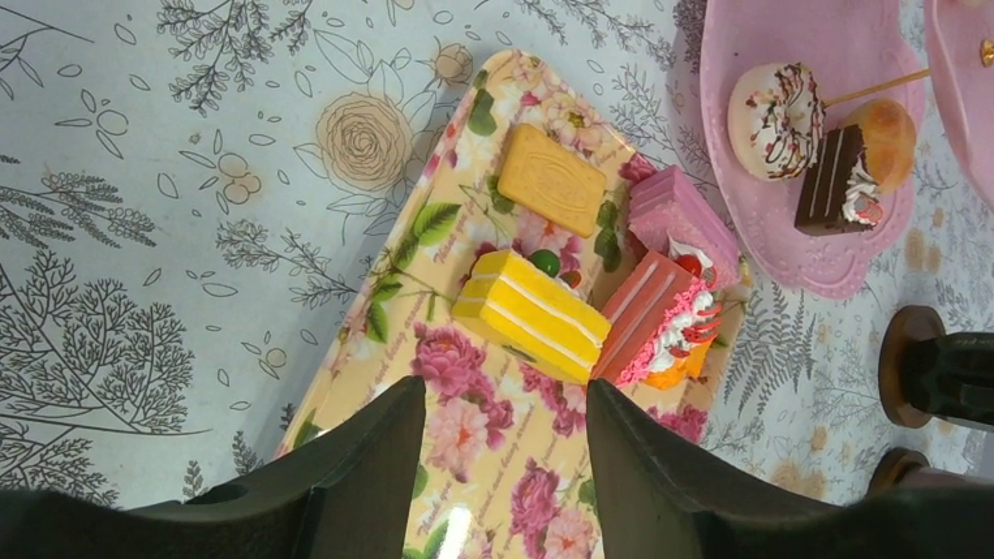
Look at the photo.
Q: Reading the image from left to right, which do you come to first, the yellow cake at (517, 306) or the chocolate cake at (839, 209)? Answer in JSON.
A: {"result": "the yellow cake"}
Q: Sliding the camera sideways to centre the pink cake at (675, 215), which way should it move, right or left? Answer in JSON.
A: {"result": "right"}
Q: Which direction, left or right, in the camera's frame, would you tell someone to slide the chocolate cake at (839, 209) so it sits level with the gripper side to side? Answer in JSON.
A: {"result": "left"}
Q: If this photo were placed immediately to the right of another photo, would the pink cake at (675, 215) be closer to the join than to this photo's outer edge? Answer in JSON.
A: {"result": "no"}
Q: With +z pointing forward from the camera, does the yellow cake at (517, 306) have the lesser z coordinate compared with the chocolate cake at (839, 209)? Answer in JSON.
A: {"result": "yes"}
